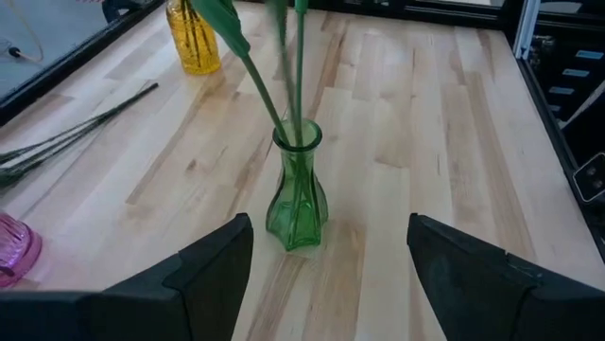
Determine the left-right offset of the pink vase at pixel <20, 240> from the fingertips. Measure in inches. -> left: 10.7
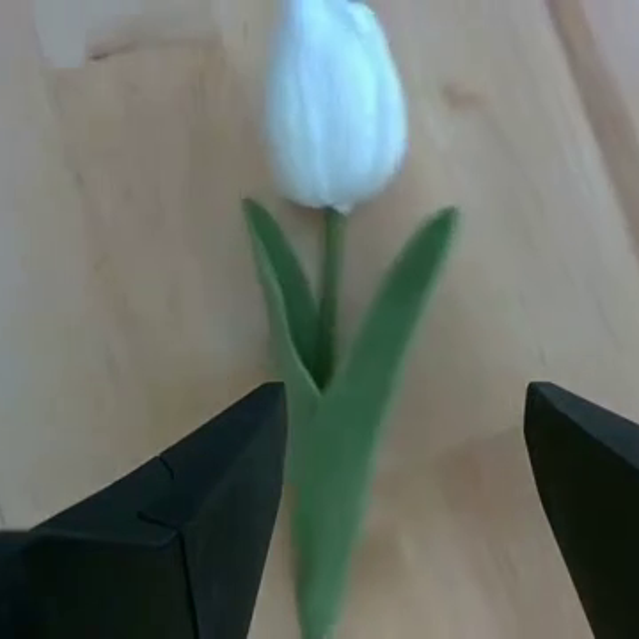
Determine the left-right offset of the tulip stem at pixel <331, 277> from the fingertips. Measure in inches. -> left: 0.8
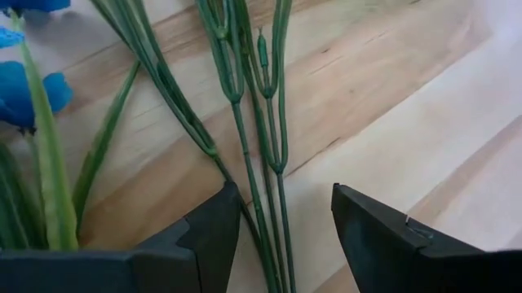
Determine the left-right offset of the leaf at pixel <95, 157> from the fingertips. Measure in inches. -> left: 2.9
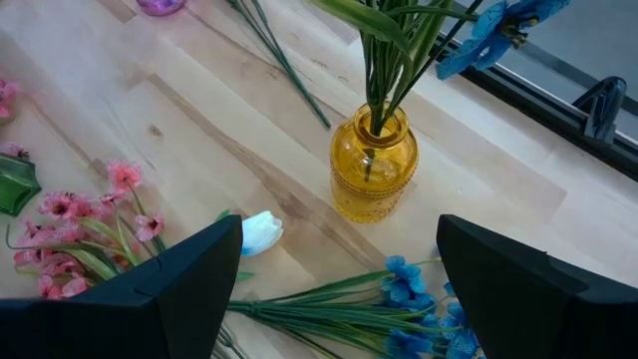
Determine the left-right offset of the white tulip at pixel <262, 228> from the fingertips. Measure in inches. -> left: 2.5
